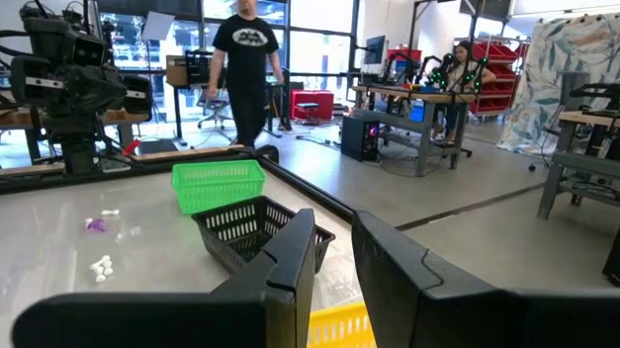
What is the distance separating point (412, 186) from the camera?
10.103 feet

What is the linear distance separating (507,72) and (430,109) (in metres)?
1.617

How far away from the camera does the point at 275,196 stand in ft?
2.010

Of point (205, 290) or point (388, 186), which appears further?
point (388, 186)

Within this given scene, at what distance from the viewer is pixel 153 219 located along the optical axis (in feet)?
1.633

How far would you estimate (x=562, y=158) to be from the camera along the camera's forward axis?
2216mm

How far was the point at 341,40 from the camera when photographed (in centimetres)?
481.3

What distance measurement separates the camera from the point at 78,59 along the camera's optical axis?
1.610 ft

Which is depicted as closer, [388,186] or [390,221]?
[390,221]

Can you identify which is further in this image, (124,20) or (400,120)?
(124,20)

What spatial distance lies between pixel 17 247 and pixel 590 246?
2.910 m

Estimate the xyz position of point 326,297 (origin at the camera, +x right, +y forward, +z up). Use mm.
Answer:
(18, 350, -134)

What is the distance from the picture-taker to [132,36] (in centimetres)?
371.2

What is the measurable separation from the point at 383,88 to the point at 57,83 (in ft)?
10.768

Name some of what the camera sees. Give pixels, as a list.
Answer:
- black shirt (246, 56)

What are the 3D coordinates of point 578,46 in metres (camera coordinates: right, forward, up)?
(3.024, 3.553, 1.427)

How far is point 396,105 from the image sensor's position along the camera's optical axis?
413.1 centimetres

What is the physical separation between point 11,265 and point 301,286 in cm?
47.2
